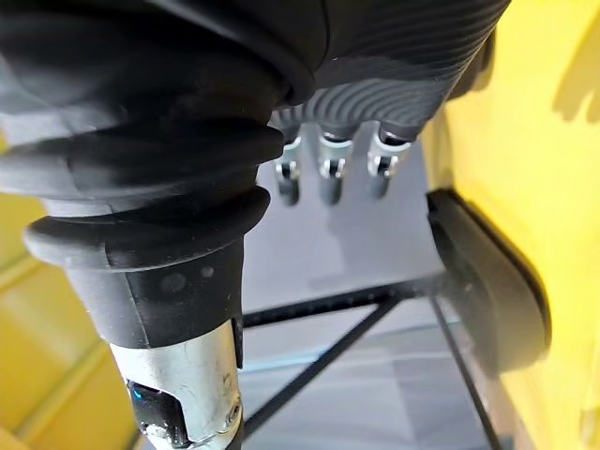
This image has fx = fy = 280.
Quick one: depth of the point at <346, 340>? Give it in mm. 525
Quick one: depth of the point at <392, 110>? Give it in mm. 101
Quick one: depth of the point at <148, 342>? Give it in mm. 70
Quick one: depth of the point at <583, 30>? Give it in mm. 148
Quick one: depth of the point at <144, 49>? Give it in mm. 42
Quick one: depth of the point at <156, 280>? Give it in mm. 63
